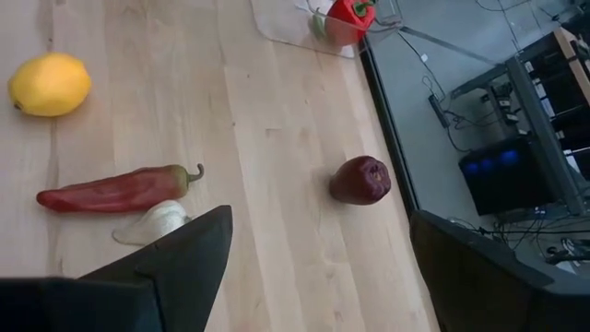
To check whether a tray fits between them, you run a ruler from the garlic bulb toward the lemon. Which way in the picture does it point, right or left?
left
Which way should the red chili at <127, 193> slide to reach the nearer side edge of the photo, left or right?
left
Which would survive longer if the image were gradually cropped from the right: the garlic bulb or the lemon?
the lemon
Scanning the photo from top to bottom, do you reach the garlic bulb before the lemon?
no
